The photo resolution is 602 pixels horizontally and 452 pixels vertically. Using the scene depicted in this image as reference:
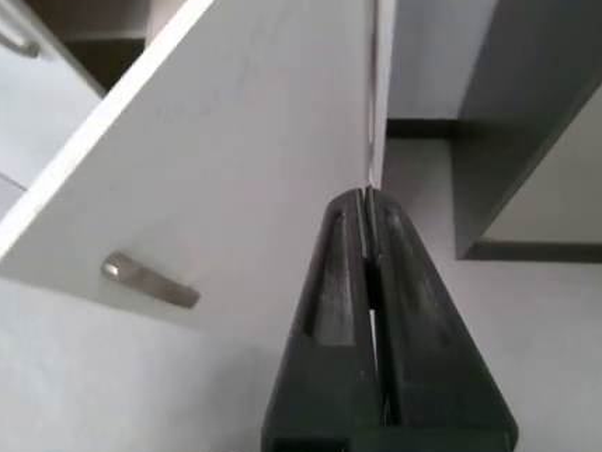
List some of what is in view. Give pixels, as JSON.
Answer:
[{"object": "metal handle", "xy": [149, 280]}]

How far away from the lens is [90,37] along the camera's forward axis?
0.502 meters

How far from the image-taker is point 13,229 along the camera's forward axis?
0.266m

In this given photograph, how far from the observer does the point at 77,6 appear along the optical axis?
0.526 metres

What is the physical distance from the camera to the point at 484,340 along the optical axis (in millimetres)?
991

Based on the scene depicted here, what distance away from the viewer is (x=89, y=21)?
512 millimetres
